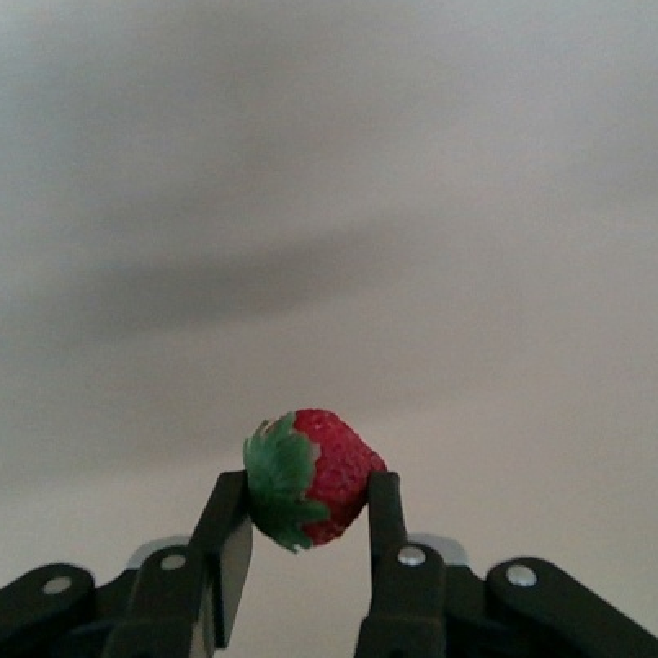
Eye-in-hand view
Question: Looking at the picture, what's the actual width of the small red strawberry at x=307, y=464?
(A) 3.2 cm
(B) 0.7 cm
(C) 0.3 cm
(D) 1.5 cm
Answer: A

